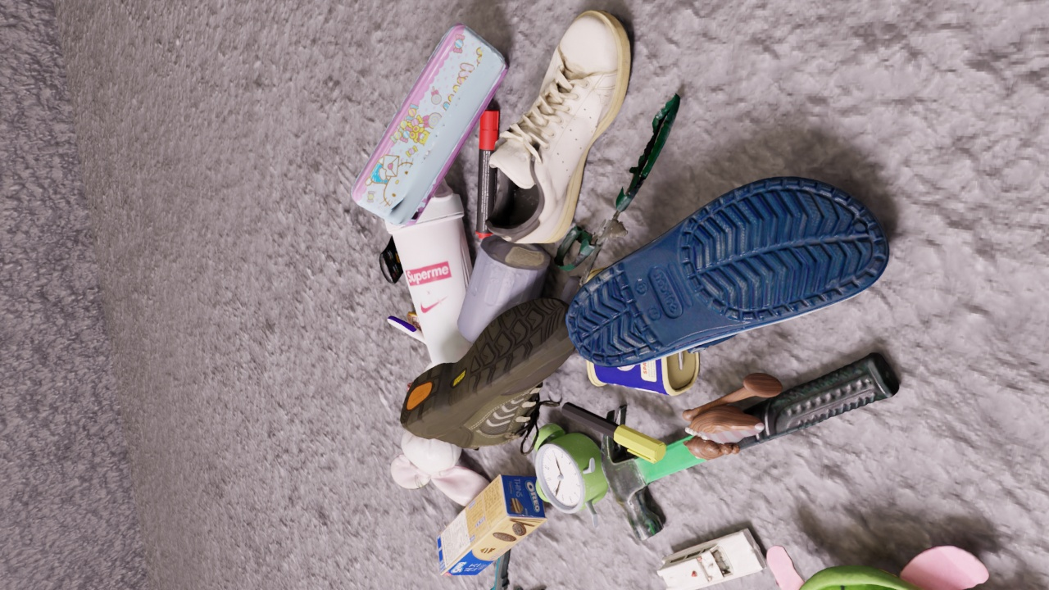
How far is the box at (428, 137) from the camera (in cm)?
79.7
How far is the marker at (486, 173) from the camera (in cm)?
85.7
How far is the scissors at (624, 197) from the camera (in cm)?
70.2
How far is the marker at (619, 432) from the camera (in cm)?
74.3
